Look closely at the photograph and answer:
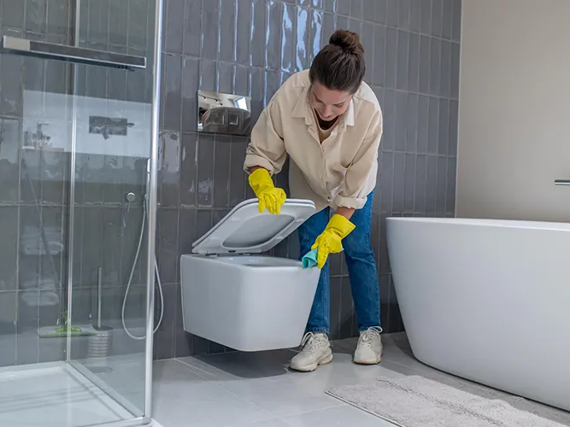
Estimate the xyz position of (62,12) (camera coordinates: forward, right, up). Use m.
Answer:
(2.05, -0.67, 0.61)

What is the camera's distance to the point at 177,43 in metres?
2.95

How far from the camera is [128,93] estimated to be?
2.10 metres

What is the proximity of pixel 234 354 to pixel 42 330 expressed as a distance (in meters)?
1.15

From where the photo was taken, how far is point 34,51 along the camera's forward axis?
1.99 m

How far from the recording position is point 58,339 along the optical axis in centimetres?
216

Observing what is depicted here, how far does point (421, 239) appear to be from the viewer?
9.43 feet

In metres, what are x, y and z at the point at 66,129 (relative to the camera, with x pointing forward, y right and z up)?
(2.14, -0.69, 0.27)

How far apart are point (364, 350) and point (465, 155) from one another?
4.94 ft

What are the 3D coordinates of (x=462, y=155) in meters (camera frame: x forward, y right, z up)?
(4.00, 1.03, 0.33)

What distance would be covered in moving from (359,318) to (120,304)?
1.36m

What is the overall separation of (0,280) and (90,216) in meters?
0.33

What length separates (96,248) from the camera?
2.16 meters

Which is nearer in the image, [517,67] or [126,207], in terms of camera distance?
[126,207]

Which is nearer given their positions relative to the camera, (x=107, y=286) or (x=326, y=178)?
(x=107, y=286)

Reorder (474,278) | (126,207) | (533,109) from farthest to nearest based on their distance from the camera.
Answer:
(533,109) > (474,278) > (126,207)

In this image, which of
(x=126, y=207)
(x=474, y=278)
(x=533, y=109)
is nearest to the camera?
(x=126, y=207)

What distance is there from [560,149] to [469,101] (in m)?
0.70

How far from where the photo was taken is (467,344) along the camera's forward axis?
2.74 metres

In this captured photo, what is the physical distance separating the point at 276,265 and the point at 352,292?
0.49 meters

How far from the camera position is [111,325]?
214cm

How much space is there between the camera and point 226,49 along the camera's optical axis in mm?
3089

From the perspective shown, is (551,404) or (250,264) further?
(250,264)
